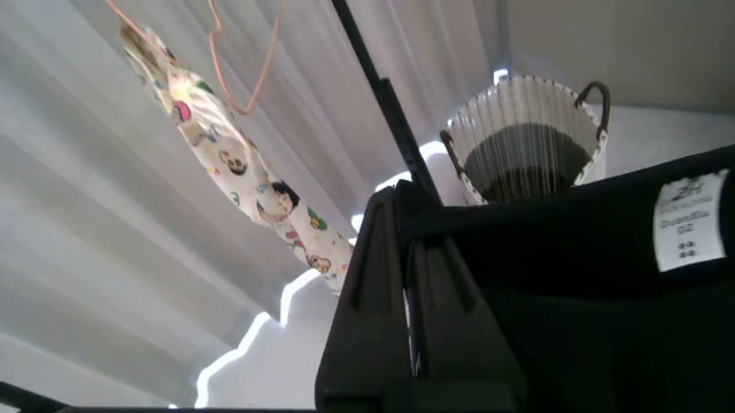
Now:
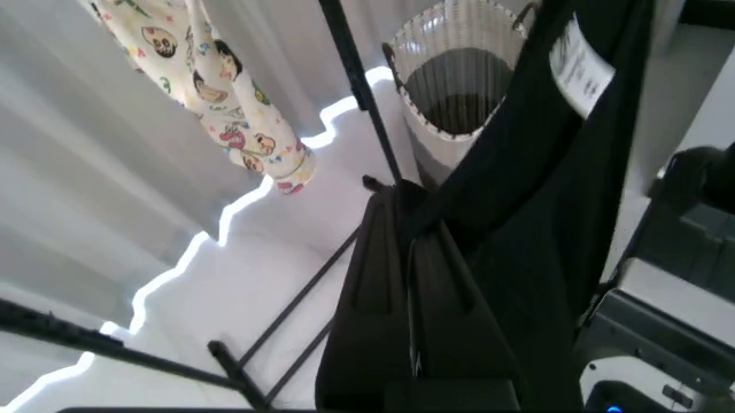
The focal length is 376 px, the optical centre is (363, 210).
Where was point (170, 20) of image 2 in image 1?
[245, 141]
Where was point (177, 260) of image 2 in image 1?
[239, 341]
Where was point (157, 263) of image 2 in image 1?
[221, 344]
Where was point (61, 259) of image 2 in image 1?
[135, 342]
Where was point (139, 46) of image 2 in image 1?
[215, 166]
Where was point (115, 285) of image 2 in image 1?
[183, 365]
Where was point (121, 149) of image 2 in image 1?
[193, 236]
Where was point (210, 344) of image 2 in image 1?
out of view
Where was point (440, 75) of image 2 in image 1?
[499, 151]
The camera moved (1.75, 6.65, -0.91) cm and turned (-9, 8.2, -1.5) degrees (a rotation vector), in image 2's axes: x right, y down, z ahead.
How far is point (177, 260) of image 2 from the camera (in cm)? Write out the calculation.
Same point in image 1: (239, 341)
Lens distortion: small
Corrected for the turn = (239, 341) rotated by (9, -8.2, 1.5) degrees = (180, 279)
Disparity in y = 279 - 260 = 19 px
Pixels from centre = 279 - 210 = 69 px
Depth = (focal length * move down - pixels from centre * move ahead) / disparity = (376 * 6.65 - 69 * (-0.91)) / 19 = (2500.4 - (-62.79)) / 19 = 2563.19 / 19 = 134.9 cm
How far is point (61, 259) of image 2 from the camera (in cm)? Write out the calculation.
Same point in image 1: (135, 342)
Lens distortion: small
Corrected for the turn = (135, 342) rotated by (9, -8.2, 1.5) degrees = (63, 282)
Disparity in y = 282 - 259 = 23 px
Pixels from centre = 282 - 210 = 72 px
Depth = (focal length * move down - pixels from centre * move ahead) / disparity = (376 * 6.65 - 72 * (-0.91)) / 23 = (2500.4 - (-65.52)) / 23 = 2565.92 / 23 = 111.6 cm
